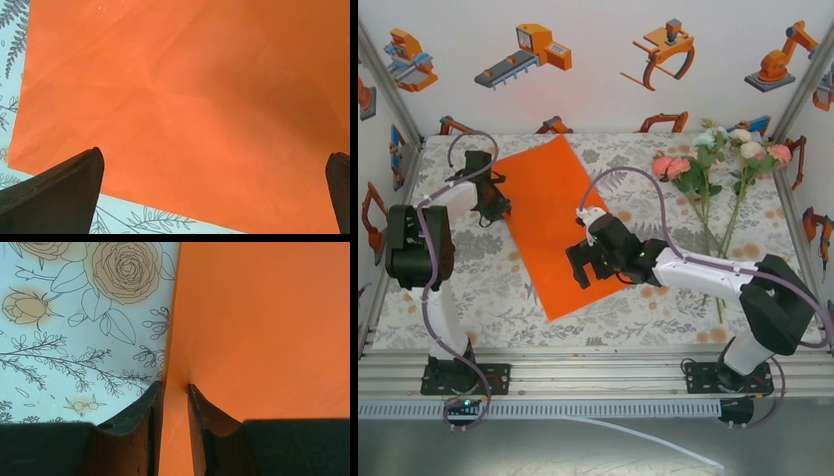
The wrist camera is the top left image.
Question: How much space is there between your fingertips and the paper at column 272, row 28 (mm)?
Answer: It measures 93 mm.

